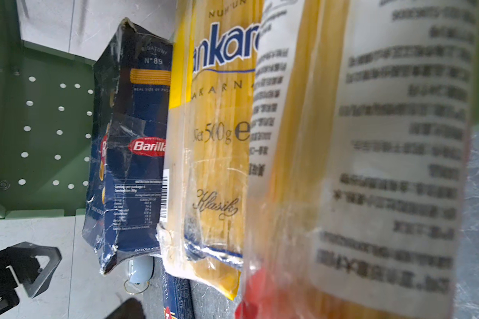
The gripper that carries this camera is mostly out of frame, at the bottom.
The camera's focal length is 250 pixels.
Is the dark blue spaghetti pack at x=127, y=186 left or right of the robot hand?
Left, as far as I can tell.

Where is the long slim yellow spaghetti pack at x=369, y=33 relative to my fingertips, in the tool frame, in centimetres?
Shift 2.9 cm right, 8.6 cm up and 1.3 cm forward.

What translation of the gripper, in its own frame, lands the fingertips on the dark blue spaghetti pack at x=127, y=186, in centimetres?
The hand-frame displacement from the fingertips to the dark blue spaghetti pack at x=127, y=186 is 11.2 cm left, 2.1 cm down and 11.8 cm forward.

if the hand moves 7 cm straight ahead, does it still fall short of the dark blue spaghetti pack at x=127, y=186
yes

